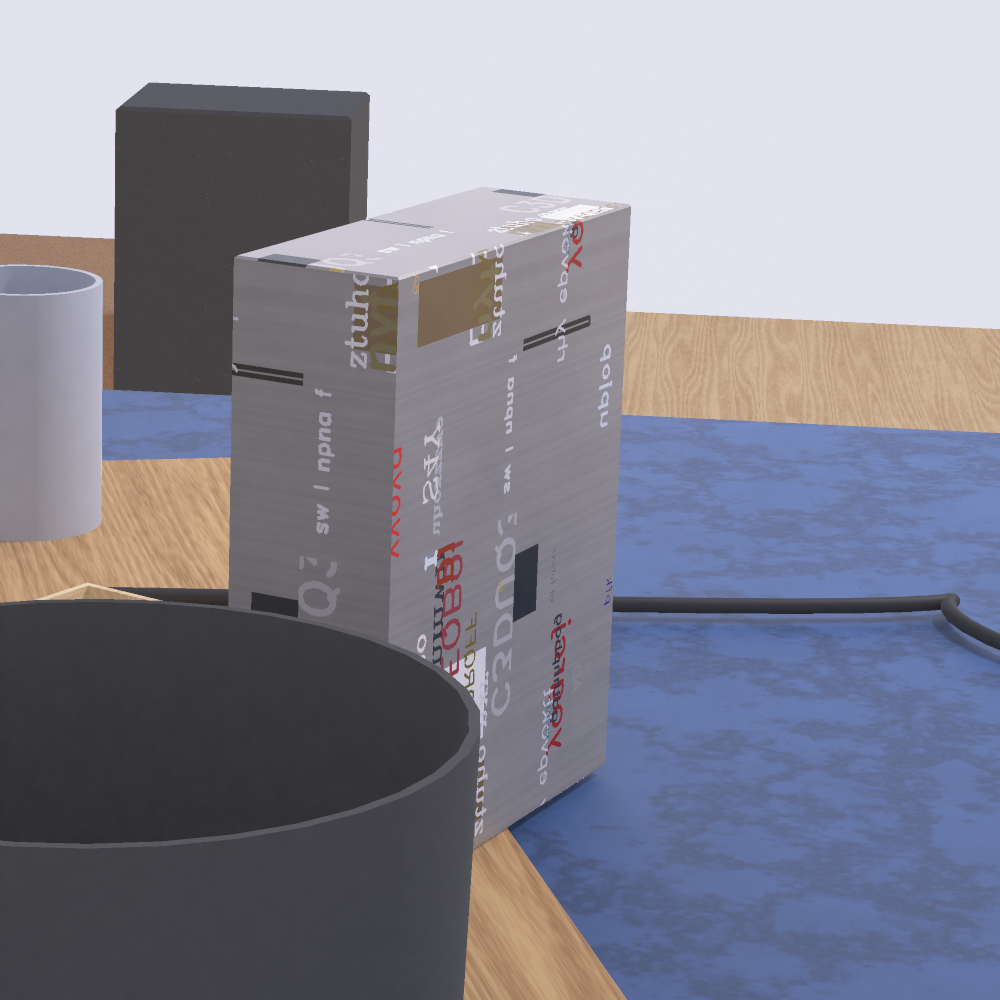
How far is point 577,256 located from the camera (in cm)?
109.7

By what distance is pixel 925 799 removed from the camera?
3.827 feet

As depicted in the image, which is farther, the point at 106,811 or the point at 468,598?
the point at 468,598

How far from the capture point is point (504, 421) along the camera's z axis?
1.07 metres

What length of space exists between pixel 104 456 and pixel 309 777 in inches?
26.18

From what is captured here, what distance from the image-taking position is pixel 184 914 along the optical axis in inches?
30.50

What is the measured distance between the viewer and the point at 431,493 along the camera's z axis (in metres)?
1.03

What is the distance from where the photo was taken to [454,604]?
1054mm

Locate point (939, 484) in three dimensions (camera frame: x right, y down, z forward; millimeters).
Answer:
(210, -7, 1599)

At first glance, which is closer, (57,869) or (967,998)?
(57,869)

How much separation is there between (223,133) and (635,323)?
7.974 ft

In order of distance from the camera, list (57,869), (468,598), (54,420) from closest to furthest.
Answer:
1. (57,869)
2. (468,598)
3. (54,420)

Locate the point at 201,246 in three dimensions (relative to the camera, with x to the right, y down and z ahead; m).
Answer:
(-0.299, -0.254, 3.346)

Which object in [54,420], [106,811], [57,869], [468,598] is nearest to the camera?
[57,869]

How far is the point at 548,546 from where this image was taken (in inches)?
43.73

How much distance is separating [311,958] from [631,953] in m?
0.24

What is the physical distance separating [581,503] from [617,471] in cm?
2.8

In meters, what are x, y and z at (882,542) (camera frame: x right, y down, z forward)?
(0.171, 0.019, 1.494)

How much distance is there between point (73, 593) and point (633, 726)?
0.23m

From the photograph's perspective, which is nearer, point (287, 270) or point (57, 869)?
point (57, 869)

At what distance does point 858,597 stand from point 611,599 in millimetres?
268

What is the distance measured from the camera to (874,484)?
1595 millimetres

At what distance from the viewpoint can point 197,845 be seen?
771 millimetres
